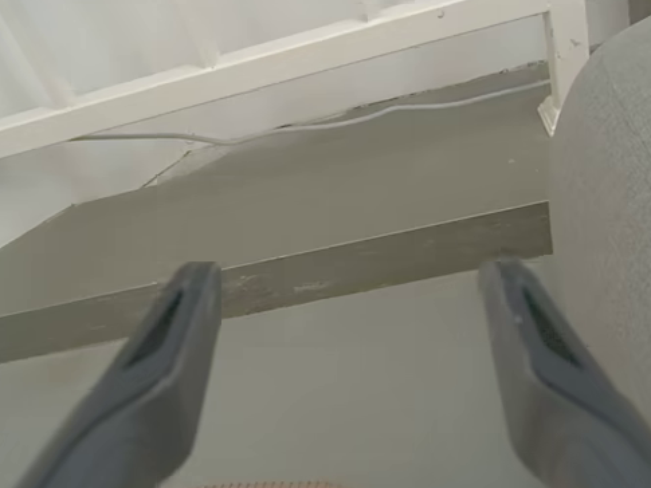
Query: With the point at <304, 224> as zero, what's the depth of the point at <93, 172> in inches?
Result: Around 9.9 inches deeper.
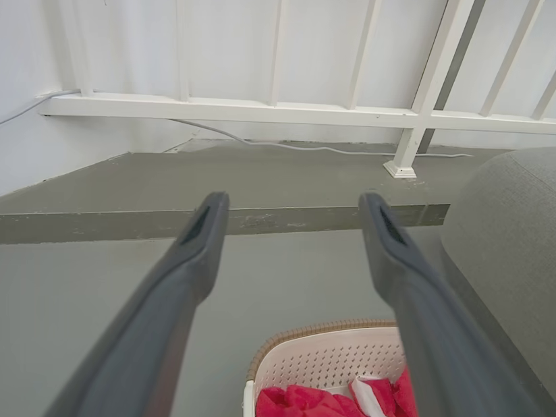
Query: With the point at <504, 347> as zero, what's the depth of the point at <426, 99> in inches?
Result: Around 11.4 inches deeper.
